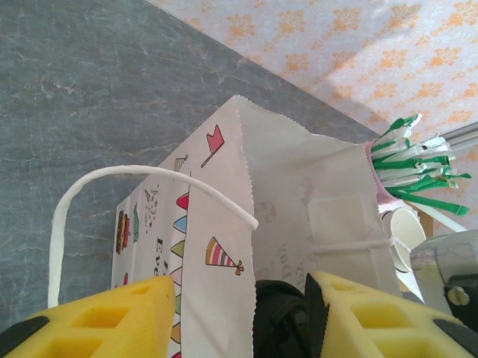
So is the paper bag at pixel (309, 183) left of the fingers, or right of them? Right, I think.
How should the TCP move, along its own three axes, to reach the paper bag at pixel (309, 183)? It's 54 mm to the right, 30 mm down and 136 mm forward in the gripper's frame.
